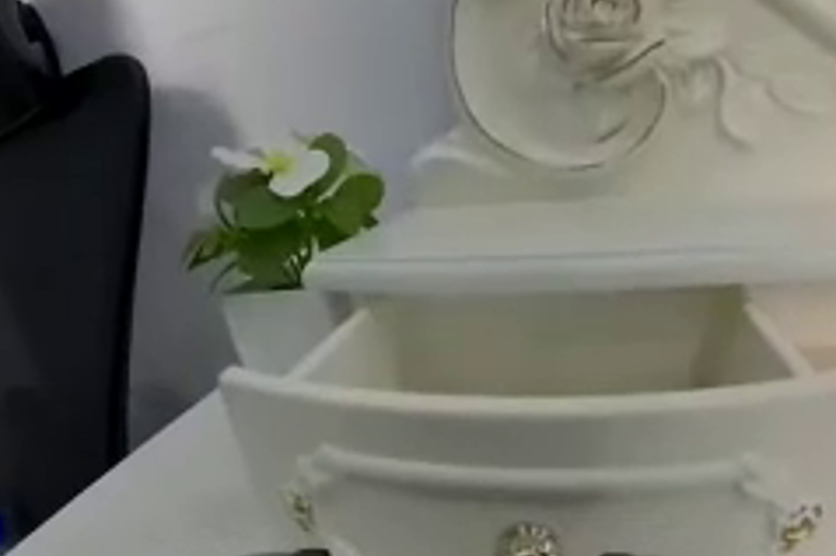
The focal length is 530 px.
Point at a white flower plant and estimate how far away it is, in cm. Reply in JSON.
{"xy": [299, 197], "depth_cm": 22.4}
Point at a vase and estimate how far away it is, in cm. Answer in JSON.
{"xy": [274, 326], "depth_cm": 25.8}
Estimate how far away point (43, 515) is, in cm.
38.1
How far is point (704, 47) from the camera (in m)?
0.243
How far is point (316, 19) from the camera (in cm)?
37.5
